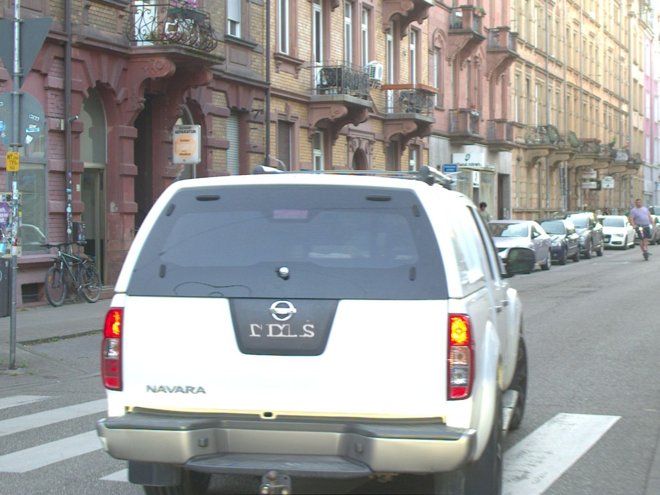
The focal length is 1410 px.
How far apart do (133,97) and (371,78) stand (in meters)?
11.8

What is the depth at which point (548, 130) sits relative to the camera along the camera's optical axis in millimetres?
64245

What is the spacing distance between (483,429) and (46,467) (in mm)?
3287

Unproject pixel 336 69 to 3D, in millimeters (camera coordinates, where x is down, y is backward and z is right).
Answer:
(-4638, -37145, 176)

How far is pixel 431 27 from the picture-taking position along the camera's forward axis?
45454mm

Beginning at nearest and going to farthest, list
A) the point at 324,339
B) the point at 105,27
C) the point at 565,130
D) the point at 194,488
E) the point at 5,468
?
the point at 324,339
the point at 194,488
the point at 5,468
the point at 105,27
the point at 565,130

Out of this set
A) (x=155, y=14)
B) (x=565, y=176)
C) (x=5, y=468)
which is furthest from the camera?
(x=565, y=176)

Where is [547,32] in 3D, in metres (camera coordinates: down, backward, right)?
(-9.82, -65.14, 10.01)

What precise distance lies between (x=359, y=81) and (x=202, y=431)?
29.8 meters

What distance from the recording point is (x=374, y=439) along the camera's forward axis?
6.11 metres

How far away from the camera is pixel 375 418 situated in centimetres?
617

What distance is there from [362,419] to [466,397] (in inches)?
18.5

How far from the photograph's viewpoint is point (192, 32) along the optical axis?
27.1 meters

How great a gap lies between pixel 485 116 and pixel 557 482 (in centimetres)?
4241

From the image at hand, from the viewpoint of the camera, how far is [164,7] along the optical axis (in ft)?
90.0

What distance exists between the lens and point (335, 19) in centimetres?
3714

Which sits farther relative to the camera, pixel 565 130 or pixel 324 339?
pixel 565 130

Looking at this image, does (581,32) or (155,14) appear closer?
(155,14)

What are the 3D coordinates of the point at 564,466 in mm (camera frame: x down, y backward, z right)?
(1373, -8922, 1476)

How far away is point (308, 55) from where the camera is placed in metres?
34.6

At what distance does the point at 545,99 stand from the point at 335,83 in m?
28.3

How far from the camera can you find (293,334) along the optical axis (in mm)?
6202

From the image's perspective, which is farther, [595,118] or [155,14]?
[595,118]
